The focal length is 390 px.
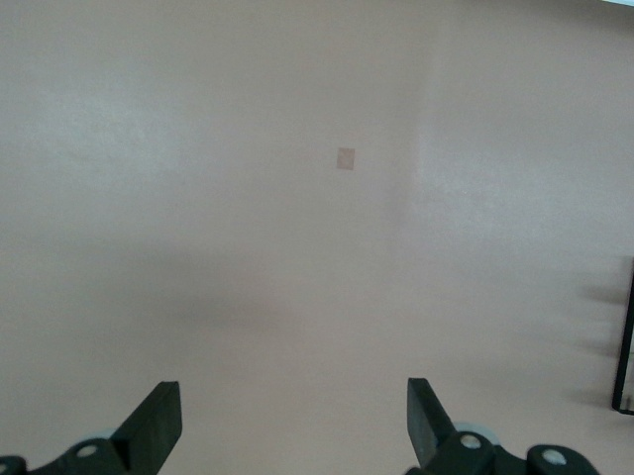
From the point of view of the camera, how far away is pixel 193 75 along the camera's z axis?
54.3 centimetres

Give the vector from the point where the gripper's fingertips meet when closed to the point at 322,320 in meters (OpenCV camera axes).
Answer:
(0.014, 0.052, 0.395)

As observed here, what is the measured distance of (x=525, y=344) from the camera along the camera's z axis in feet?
1.820

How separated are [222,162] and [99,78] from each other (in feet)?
0.703

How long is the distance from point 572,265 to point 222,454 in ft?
1.919

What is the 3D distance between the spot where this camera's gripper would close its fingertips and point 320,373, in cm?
42.1

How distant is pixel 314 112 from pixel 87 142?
33.2 cm

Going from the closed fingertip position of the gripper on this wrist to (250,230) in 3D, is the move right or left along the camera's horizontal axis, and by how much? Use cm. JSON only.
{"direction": "left", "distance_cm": 9.0}

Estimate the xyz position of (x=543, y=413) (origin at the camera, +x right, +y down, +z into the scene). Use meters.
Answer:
(0.328, 0.252, 0.559)

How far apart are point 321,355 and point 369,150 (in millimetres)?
304

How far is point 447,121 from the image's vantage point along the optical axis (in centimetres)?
53.9

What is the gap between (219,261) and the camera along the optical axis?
0.558 m

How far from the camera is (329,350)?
561 millimetres

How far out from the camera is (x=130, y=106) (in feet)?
1.797

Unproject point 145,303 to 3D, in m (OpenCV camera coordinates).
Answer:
(-0.258, 0.091, 0.564)

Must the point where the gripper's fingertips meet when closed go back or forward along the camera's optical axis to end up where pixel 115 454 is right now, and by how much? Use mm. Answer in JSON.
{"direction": "back", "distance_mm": 62}

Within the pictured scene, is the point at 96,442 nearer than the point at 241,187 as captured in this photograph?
Yes

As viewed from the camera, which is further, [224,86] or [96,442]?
[224,86]

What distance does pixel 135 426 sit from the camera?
117 millimetres

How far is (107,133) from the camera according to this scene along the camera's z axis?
0.551 meters

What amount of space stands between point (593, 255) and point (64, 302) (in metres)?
0.775

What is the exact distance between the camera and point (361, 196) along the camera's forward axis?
0.548 m

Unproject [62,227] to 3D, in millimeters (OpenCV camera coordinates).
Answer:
(-378, -22, 560)

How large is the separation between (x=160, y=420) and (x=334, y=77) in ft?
1.664

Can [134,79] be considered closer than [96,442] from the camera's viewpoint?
No
